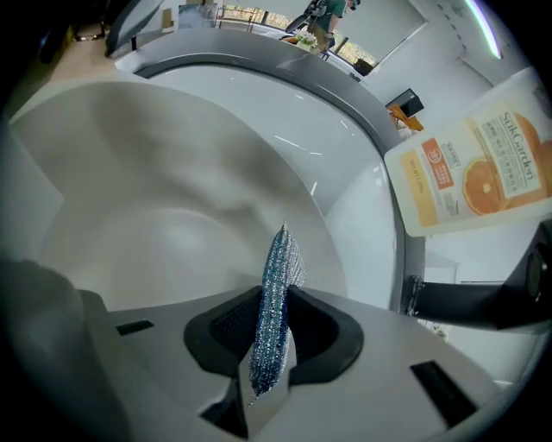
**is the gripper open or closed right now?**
closed on something

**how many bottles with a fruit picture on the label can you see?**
just one

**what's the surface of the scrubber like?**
it has a sparkly, woven-looking texture in blue and silver.

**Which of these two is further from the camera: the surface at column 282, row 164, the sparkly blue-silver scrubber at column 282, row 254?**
the surface at column 282, row 164

